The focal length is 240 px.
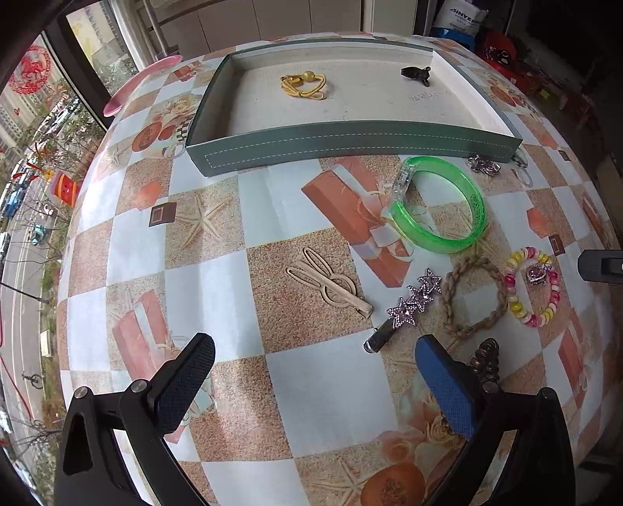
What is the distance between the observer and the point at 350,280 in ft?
0.455

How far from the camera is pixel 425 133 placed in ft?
0.483

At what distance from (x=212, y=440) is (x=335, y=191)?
18.5 centimetres

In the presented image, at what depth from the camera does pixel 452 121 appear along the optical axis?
18.3 centimetres

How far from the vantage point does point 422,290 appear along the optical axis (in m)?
0.132

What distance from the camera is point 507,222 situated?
14.8 cm

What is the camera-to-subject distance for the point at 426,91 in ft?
0.660

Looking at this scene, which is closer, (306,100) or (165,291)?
(165,291)

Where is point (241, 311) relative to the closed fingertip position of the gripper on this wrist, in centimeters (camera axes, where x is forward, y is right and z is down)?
(0.6, -4.3, -0.8)

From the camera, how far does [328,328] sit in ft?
0.433

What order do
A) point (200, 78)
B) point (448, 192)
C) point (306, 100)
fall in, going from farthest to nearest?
point (200, 78)
point (306, 100)
point (448, 192)

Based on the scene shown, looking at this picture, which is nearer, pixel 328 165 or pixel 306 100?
pixel 328 165

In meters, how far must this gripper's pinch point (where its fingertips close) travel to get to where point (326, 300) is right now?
0.018

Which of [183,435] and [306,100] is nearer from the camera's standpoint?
[183,435]

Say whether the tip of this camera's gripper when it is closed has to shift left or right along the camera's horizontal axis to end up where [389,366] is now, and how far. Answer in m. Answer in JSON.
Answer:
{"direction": "right", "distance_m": 0.042}

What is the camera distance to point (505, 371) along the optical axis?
112mm

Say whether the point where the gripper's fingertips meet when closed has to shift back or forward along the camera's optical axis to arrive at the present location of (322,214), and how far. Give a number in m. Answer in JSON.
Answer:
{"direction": "forward", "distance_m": 0.025}

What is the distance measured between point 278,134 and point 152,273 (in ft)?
0.431

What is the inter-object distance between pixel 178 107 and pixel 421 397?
0.371 metres

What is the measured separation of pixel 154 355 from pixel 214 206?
114mm

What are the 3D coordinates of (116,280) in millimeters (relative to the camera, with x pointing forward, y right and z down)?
(141, -155, 11)

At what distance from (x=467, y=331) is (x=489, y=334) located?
2.0 centimetres

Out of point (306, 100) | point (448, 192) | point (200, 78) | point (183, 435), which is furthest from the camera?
point (200, 78)

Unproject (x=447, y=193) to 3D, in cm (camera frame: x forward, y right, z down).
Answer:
(15.8, 10.2, -5.6)

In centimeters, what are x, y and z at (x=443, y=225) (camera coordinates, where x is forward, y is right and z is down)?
(14.9, 9.0, -2.9)

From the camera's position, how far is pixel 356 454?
10.6 cm

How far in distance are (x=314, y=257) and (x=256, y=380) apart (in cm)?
8.1
